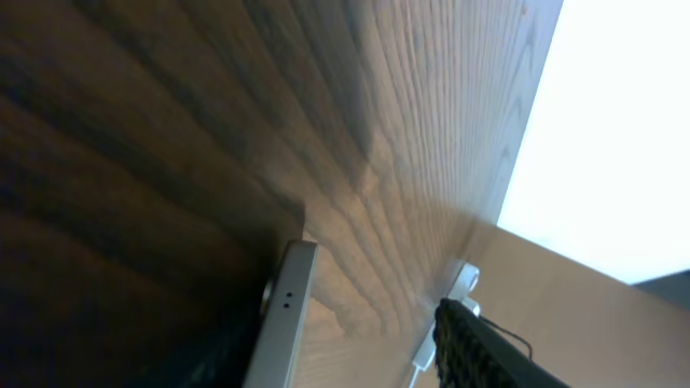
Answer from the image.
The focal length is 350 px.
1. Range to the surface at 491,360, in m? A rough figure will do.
0.06 meters.
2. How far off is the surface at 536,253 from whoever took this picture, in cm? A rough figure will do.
101 centimeters.
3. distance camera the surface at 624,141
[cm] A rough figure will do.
46 centimeters.
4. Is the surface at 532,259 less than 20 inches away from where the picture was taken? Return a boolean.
False
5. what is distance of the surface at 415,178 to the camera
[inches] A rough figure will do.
7 inches.
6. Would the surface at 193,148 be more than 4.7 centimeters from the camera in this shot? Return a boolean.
True
